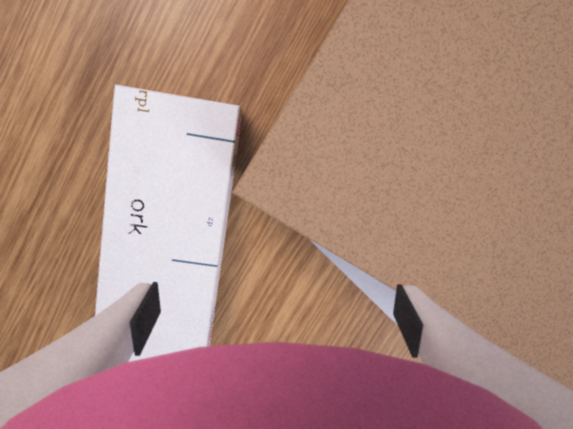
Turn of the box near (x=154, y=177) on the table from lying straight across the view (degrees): 81
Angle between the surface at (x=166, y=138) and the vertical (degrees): 90
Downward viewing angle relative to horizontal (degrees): 79
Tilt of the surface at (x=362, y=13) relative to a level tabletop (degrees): 0
